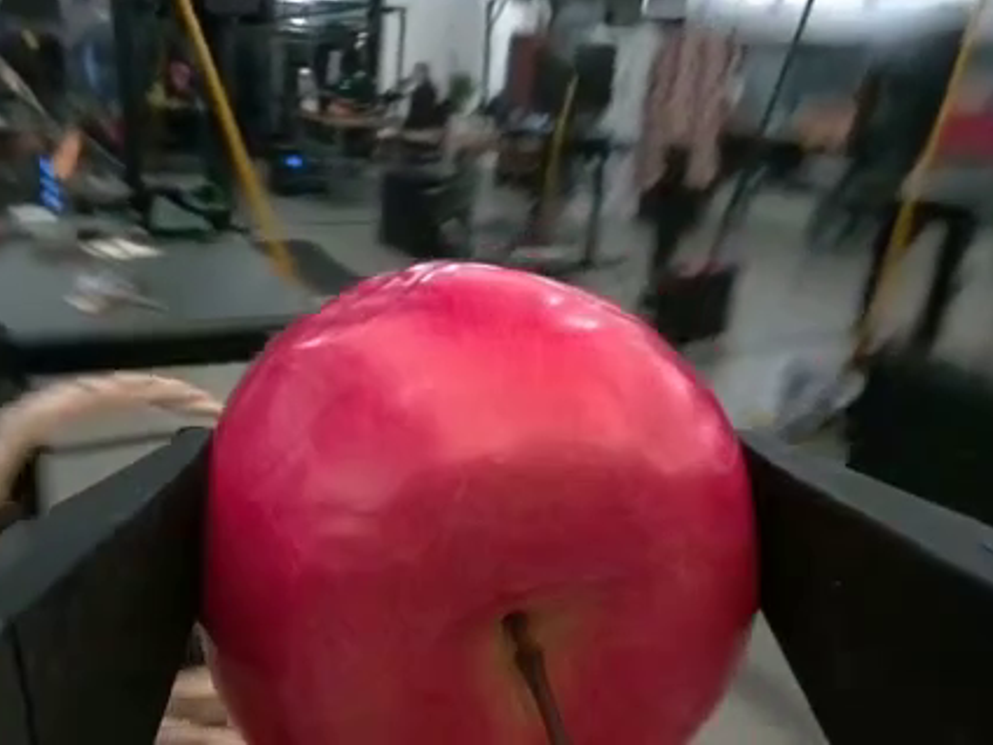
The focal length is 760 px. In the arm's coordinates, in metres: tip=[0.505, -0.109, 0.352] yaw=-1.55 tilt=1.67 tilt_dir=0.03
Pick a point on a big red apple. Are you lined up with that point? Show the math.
Big red apple: at (481, 497)
Spot straight below the gripper: (482, 455)
Error right in the image ≈ -0.004 m
Error up in the image ≈ -0.029 m
Image right, in the arm's axes = (cos(yaw), sin(yaw)) = (cos(-1.55), sin(-1.55)) = (0.021, -1.000)
Image up, in the arm's axes = (-sin(yaw), cos(yaw)) = (1.000, 0.021)
Move = error right × image right + error up × image up = -0.004 × (0.021, -1.000) + (-0.029) × (1.000, 0.021) = (-0.029, 0.003) m
New position = tip + move = (0.505, -0.109) + (-0.029, 0.003) = (0.476, -0.106) m
Distance to move = √((-0.029)² + 0.003²) = 0.029 m
Lined up (within 0.02 m)? 0.029 ≥ 0.02, so no
